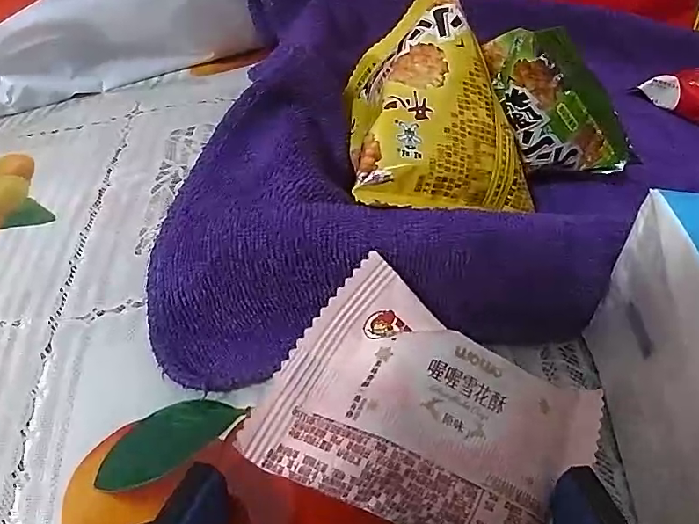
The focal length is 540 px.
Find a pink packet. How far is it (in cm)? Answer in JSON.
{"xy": [388, 411], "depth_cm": 11.4}
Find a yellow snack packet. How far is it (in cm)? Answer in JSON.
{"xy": [432, 136], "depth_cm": 13.6}
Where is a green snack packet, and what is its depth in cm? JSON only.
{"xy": [558, 109], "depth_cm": 15.9}
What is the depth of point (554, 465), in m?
0.119
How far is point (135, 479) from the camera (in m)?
0.118
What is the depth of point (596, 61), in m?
0.267
